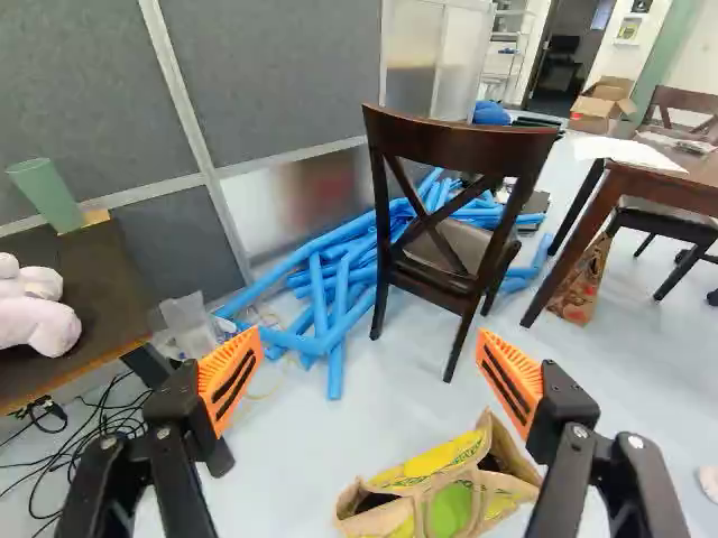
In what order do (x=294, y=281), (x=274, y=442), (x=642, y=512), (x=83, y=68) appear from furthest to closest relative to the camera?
(x=294, y=281), (x=274, y=442), (x=83, y=68), (x=642, y=512)

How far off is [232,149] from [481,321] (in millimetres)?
1275

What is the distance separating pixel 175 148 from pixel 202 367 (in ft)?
3.196

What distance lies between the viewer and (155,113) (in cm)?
75.4

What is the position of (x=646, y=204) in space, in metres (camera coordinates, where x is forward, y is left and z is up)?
(1.301, -1.384, 0.375)

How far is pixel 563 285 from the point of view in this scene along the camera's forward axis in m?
1.303

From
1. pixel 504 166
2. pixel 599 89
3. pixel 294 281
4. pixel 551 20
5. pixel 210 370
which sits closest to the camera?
pixel 210 370

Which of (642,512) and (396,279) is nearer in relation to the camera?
(642,512)

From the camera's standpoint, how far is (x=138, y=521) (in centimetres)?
72.4

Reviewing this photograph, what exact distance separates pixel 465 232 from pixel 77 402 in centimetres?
157.4

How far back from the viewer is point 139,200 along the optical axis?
0.828 meters

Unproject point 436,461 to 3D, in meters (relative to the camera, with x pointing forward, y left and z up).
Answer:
(0.744, -0.189, -0.507)

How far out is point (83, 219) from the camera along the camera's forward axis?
0.719 metres

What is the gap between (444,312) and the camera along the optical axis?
53.02 inches

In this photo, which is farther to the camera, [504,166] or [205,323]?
[205,323]

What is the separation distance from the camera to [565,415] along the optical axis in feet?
0.368

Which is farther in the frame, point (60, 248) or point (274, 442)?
point (274, 442)

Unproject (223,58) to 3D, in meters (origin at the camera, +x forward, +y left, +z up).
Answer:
(0.794, 0.437, 0.666)

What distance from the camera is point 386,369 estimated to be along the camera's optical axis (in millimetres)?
1106

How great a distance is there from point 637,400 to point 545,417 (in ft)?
4.537

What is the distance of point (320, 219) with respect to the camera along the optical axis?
1.374 m

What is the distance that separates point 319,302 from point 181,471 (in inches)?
42.85

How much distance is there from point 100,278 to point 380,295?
78.4cm
